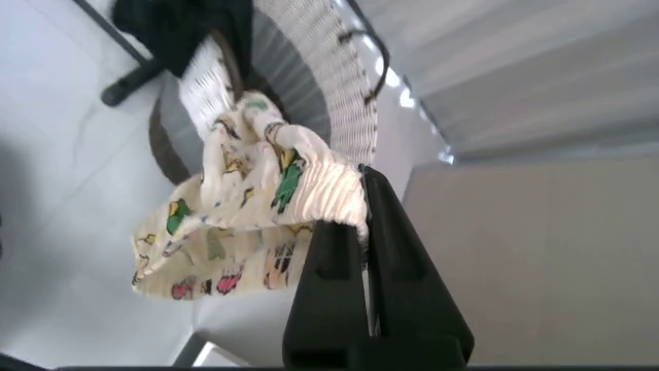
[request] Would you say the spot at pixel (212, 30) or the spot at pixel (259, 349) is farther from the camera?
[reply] The spot at pixel (259, 349)
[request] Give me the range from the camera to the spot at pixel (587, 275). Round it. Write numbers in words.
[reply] Ninety-two centimetres
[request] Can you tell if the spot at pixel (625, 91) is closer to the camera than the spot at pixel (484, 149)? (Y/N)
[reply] Y
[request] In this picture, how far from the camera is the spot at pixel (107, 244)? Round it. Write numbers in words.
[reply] Seventy-five centimetres
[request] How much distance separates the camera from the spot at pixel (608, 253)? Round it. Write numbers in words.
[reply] Ninety-two centimetres
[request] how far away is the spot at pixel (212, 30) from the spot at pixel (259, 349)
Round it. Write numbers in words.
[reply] Eighty-six centimetres
